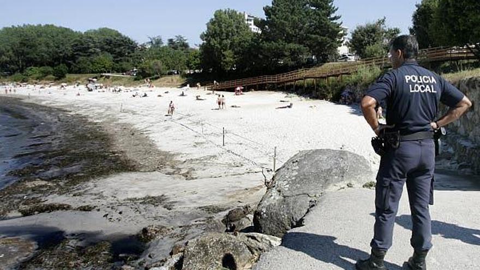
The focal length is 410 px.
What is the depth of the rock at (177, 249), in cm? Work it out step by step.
Opposite edges: (169, 252), (184, 247)
Physical size ~ 27.2 cm
Size in pixels = sqrt((184 - 169)**2 + (252 - 247)**2) = 16 px
Distance = focal length * physical size / size in pixels = 410 * 27.2 / 16 = 697.0 cm
